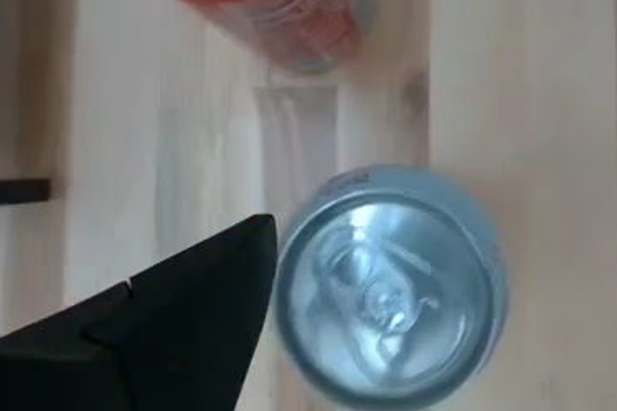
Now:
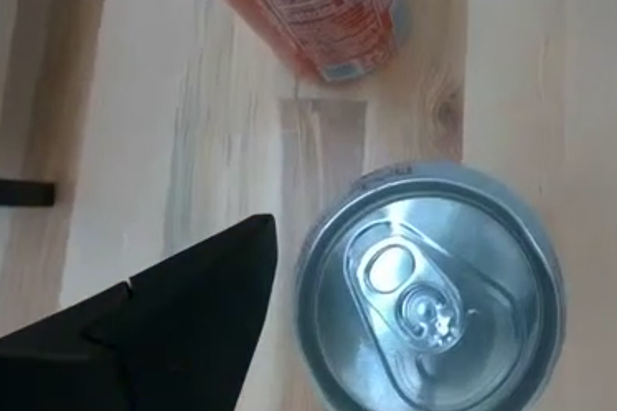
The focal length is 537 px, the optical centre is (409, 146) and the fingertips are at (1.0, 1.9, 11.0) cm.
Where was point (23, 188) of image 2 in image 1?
[19, 187]
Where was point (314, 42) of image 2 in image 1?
[280, 43]
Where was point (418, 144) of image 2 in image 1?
[387, 124]
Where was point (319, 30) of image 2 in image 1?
[283, 33]
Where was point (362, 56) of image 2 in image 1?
[328, 49]
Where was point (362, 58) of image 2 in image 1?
[328, 50]
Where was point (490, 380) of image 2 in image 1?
[440, 357]
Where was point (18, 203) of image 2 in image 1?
[15, 202]
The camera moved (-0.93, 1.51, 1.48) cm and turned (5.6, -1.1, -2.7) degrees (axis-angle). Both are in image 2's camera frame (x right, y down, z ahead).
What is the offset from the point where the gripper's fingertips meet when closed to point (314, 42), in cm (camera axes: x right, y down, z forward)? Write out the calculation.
Same point in image 1: (280, 43)
Lens distortion: small
With the camera's turn undone = (280, 43) rotated by (-5.6, 1.1, 2.7) degrees = (296, 91)
Disparity in y = 91 - 42 = 49 px
Pixels from centre = 91 - 146 = -55 px
Depth = (focal length * move down - pixels from centre * move ahead) / disparity = (537 * 1.51 - (-55) * 1.48) / 49 = (810.87 - (-81.4)) / 49 = 892.27 / 49 = 18.2 cm
Right of the camera = (x - centre x) * depth / focal length = (314 - 409) * 18.2 / 537 = -3.2 cm
Down from the camera = (y - centre y) * depth / focal length = (42 - 146) * 18.2 / 537 = -3.5 cm
Offset = (right, down, depth) - fingertips = (-3.2, -3.5, 18.2) - (1.0, 1.9, 11.0) = (-4.2, -5.4, 7.2) cm
Between the fingers? no
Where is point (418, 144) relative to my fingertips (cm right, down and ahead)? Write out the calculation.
Same point in image 1: (387, 124)
Lens distortion: small
With the camera's turn undone = (387, 124) rotated by (-5.6, 1.1, 2.7) degrees = (397, 176)
Disparity in y = 176 - 144 = 32 px
Pixels from centre = 176 - 146 = 30 px
Depth = (focal length * move down - pixels from centre * move ahead) / disparity = (537 * 1.51 - 30 * 1.48) / 32 = (810.87 - 44.4) / 32 = 766.47 / 32 = 24.0 cm
Right of the camera = (x - centre x) * depth / focal length = (418 - 409) * 24.0 / 537 = 0.4 cm
Down from the camera = (y - centre y) * depth / focal length = (144 - 146) * 24.0 / 537 = -0.1 cm
Offset = (right, down, depth) - fingertips = (0.4, -0.1, 24.0) - (1.0, 1.9, 11.0) = (-0.6, -2.0, 13.0) cm
Between the fingers? no
